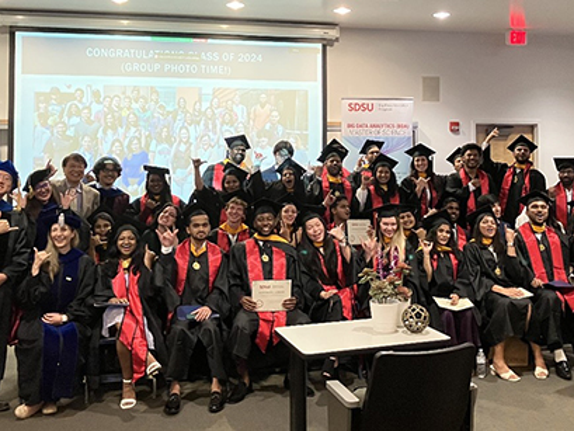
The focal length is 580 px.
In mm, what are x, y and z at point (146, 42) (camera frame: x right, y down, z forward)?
(-1685, -2083, 7157)

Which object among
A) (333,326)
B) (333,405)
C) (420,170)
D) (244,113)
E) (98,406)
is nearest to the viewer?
(333,405)

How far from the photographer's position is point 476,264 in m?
4.59

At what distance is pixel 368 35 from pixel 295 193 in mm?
3115

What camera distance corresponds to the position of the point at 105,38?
7091 mm

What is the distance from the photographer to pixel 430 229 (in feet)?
15.6

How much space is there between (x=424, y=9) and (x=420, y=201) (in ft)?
8.14

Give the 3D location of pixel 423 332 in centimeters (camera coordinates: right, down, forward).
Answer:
(69, 59, 292)

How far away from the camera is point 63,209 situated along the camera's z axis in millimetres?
4417

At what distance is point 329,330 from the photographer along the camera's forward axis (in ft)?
9.78

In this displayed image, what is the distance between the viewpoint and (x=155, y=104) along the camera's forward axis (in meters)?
7.21

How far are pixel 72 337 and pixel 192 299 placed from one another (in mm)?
820

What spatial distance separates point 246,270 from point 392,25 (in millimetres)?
4601

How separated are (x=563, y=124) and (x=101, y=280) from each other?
22.3 feet

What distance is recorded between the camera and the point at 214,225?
5.50 m

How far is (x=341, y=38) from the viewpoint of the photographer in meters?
7.59

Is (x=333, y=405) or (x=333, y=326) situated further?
(x=333, y=326)

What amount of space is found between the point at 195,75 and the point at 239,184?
2.50 m

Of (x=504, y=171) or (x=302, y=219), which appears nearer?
(x=302, y=219)

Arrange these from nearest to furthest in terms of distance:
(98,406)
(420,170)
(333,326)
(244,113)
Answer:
1. (333,326)
2. (98,406)
3. (420,170)
4. (244,113)

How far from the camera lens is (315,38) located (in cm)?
738

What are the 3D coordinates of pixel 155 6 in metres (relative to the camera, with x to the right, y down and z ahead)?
(-1.48, -2.36, 6.69)

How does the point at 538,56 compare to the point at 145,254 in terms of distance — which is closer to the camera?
the point at 145,254
